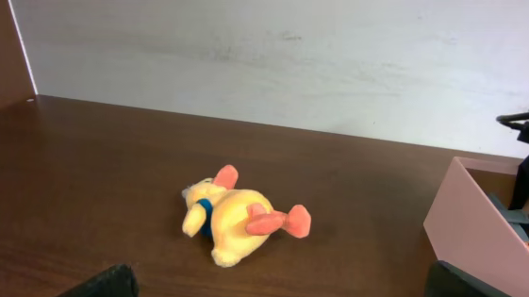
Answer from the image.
1. Would a 78 millimetres advance of the TCP along its approach vector fall short of the yellow-orange plush toy at (232, 215)? Yes or no?
yes
2. how far is the yellow-orange plush toy at (232, 215) off the gripper centerline, left or right?
46 millimetres left
